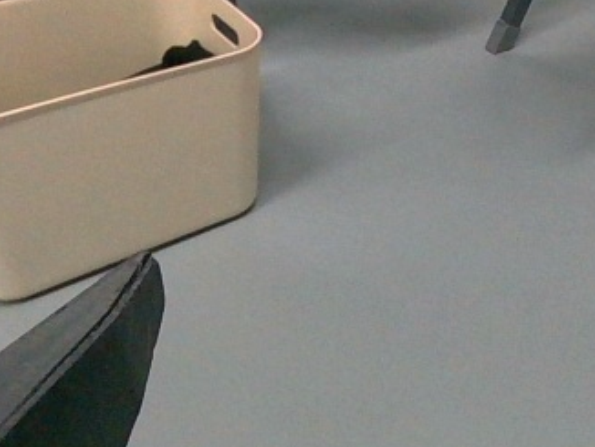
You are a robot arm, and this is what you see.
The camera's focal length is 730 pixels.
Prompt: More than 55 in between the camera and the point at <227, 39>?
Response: No.

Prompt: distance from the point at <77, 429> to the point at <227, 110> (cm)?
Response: 77.9 cm.

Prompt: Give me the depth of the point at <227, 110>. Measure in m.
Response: 0.847 m.

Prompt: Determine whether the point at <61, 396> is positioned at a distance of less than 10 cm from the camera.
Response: Yes.

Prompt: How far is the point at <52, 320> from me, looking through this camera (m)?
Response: 0.086 m.

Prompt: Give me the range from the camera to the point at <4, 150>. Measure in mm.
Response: 724 mm.

